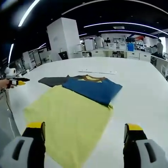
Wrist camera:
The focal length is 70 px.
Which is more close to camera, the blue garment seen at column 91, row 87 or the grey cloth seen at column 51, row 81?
the blue garment
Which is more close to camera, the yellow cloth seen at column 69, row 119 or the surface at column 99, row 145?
the surface at column 99, row 145
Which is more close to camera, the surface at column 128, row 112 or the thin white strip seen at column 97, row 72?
the surface at column 128, row 112
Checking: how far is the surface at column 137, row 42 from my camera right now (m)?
about 3.778 metres
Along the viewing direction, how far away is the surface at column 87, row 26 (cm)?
about 440.9 centimetres
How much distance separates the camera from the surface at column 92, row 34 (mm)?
about 5241 millimetres
